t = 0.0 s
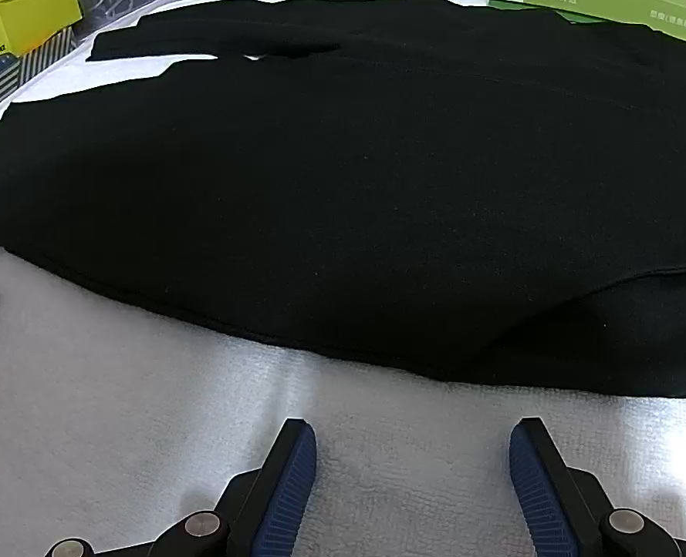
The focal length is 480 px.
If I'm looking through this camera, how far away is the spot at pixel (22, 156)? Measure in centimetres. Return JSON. {"result_cm": 27.4}
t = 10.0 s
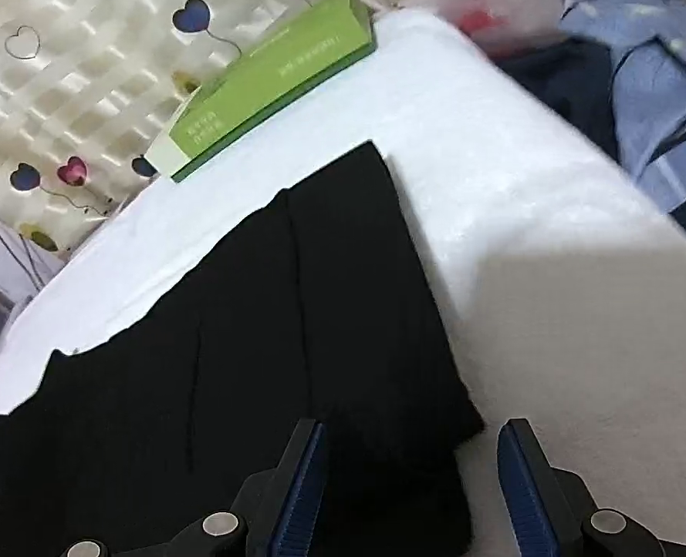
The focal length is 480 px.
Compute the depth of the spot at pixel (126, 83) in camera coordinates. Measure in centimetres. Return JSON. {"result_cm": 56.2}
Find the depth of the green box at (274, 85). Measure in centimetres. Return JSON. {"result_cm": 39.0}
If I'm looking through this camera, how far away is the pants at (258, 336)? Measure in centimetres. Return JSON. {"result_cm": 19.6}
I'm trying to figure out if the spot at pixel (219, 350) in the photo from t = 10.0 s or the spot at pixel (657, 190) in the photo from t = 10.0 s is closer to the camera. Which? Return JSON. {"result": "spot at pixel (219, 350) in the photo from t = 10.0 s"}
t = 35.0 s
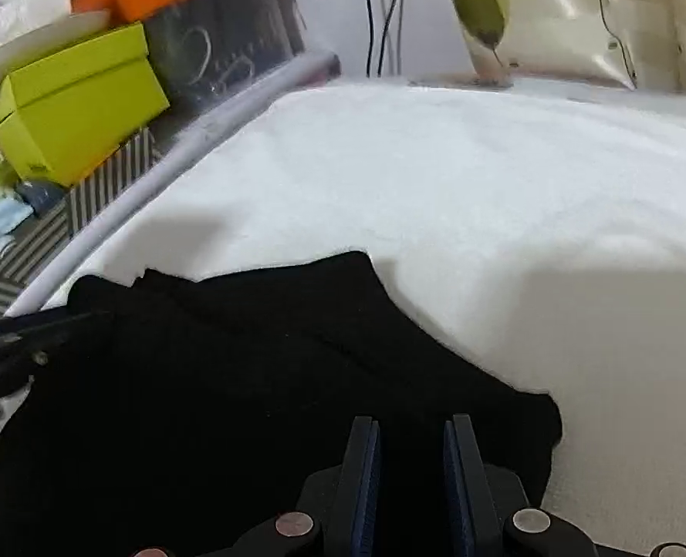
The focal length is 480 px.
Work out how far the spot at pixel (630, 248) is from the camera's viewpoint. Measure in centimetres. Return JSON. {"result_cm": 15.8}
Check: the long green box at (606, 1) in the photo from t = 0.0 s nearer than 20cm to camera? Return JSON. {"result": false}
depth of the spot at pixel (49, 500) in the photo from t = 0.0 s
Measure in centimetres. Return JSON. {"result_cm": 11.8}
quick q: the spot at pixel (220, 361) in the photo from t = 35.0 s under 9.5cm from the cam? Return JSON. {"result": false}
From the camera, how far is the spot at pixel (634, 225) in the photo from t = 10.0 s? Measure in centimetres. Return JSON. {"result_cm": 13.7}
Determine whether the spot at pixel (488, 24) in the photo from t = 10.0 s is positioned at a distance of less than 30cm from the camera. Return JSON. {"result": false}
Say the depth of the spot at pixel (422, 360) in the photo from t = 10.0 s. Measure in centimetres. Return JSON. {"result_cm": 14.5}
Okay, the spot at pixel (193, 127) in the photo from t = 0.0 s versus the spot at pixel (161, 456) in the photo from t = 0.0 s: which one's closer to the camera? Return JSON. {"result": "spot at pixel (161, 456) in the photo from t = 0.0 s"}
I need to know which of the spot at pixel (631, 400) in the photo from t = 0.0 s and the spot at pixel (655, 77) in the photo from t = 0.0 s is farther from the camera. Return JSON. {"result": "spot at pixel (655, 77) in the photo from t = 0.0 s"}
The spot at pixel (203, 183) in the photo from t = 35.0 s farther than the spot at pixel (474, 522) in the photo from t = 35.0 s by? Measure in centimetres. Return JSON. {"result_cm": 24.9}
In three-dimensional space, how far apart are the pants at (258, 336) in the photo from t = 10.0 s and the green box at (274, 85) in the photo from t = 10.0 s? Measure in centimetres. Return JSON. {"result_cm": 27.4}
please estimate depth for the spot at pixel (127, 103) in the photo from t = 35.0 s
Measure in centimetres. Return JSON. {"result_cm": 42.0}
